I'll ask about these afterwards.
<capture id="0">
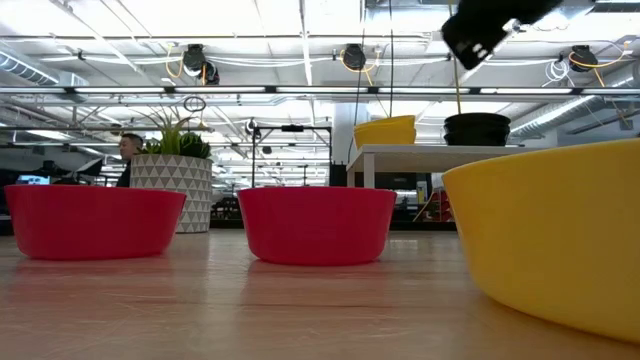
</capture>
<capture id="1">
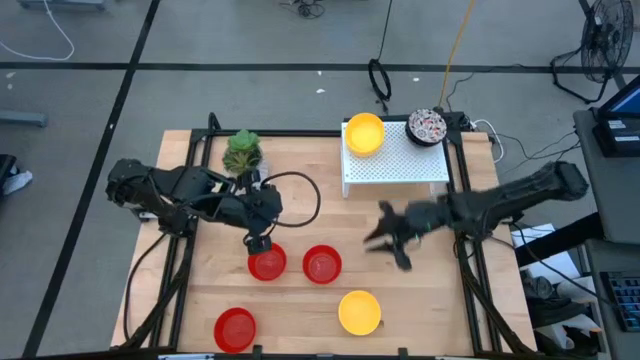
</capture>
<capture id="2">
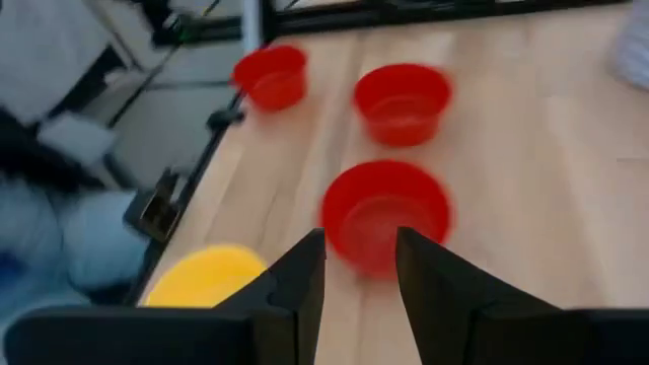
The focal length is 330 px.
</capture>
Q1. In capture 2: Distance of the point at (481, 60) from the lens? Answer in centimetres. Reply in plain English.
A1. The point at (481, 60) sits about 46.1 cm away.

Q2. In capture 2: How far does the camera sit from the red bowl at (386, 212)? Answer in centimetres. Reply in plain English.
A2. Its depth is about 33.6 cm.

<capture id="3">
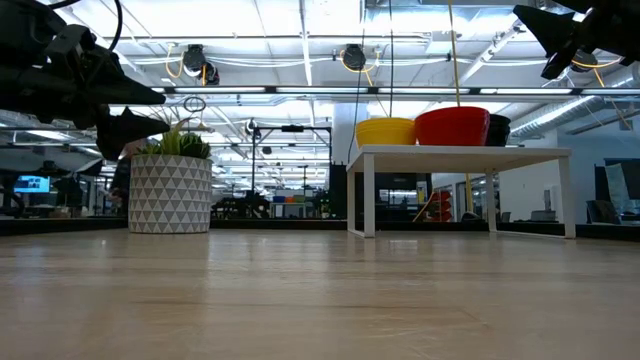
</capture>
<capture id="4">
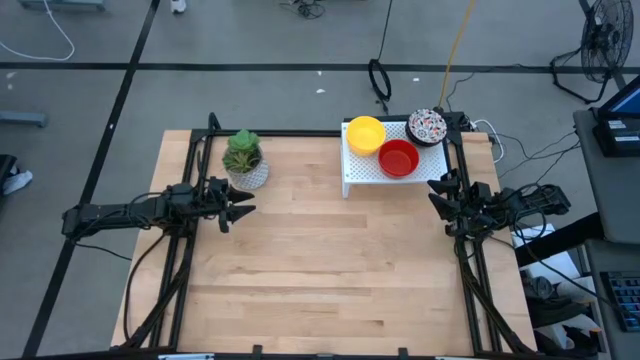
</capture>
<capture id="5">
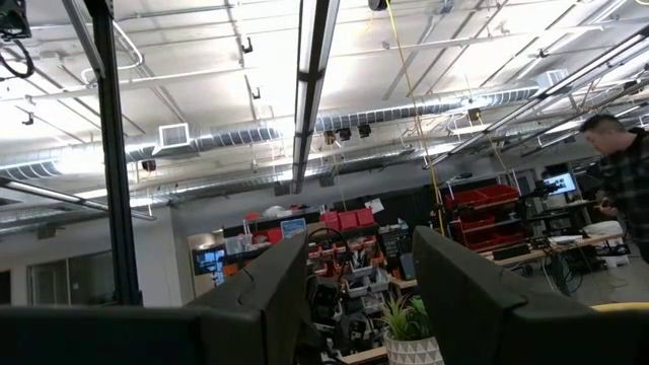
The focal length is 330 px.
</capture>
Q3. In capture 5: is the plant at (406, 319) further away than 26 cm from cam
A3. Yes.

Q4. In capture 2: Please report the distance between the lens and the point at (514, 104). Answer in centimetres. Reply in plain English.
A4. Somewhere near 39.6 cm.

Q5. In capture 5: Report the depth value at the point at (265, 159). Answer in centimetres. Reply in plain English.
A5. The camera is 488.5 cm from the point at (265, 159).

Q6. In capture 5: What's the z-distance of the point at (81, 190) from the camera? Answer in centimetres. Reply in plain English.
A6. Estimated at 433.9 cm.

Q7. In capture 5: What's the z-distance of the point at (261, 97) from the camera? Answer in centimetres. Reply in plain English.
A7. Roughly 378.3 cm.

